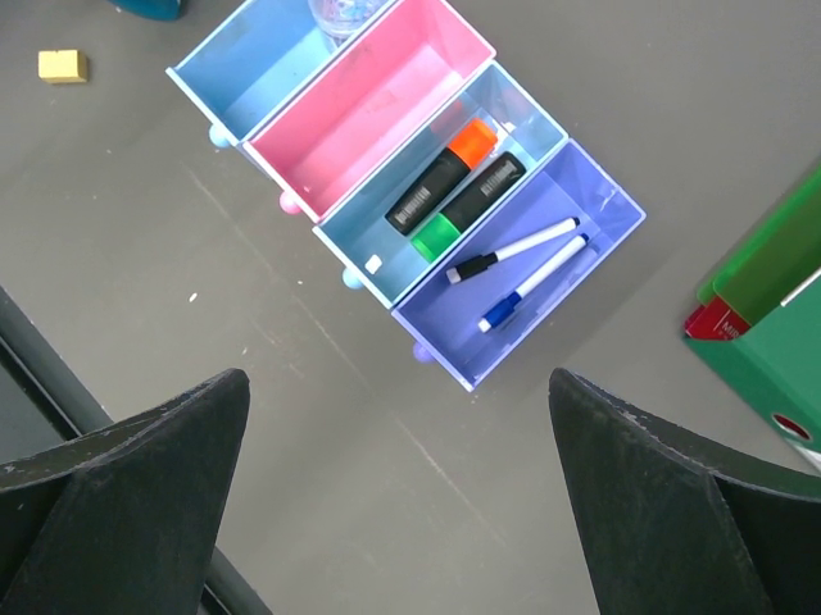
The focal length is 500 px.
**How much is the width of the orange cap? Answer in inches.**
roughly 1.3 in

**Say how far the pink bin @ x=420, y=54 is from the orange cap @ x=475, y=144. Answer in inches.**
roughly 3.6 in

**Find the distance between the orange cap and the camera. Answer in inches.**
roughly 15.3 in

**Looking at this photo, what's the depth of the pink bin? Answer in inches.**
roughly 15.9 in

